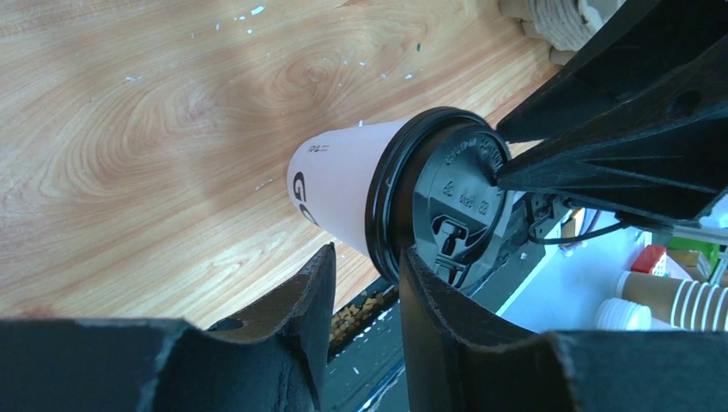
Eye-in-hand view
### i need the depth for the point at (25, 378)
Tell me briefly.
I'd say 31 mm.

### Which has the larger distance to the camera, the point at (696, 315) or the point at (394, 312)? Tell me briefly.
I'd go with the point at (696, 315).

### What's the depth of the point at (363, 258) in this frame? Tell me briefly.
The camera is 298 mm from the point at (363, 258).

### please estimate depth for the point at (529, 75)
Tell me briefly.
Maybe 401 mm.

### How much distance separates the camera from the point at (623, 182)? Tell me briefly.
Looks like 158 mm.

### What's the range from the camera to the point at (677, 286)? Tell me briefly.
It's about 636 mm away.

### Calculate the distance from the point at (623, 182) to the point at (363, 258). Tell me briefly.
About 188 mm, straight-line.

